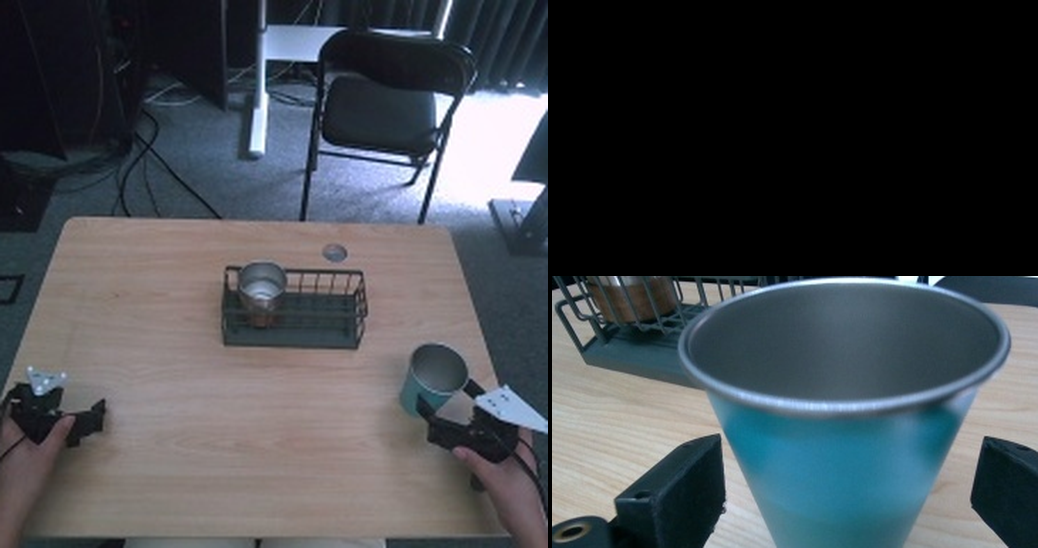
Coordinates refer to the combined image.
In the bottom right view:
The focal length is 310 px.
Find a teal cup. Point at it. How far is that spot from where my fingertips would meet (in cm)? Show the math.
Where the fingertips would meet: pixel (841, 456), depth ≈ 11.2 cm
Teal cup: pixel (844, 455), depth ≈ 6.7 cm
Ahead = object depth - fingertip depth = 6.7 - 11.2 = -4.5 cm
Right of the fingertips ≈ -0.3 cm
Down from the fingertips ≈ -0.3 cm
Total distance = √(ahead² + right² + down²) = √((-4.5)² + (-0.3)² + (-0.3)²) = 4.5 cm
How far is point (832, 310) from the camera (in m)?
0.12
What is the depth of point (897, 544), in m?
0.10
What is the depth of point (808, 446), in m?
0.07
